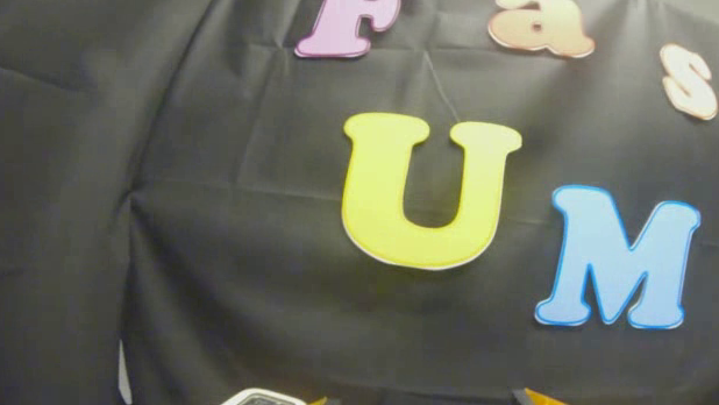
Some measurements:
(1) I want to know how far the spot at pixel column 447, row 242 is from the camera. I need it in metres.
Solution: About 0.653 metres
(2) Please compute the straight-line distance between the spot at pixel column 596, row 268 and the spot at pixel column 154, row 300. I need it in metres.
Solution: About 0.937 metres
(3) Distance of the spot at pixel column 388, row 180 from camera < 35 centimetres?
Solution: No
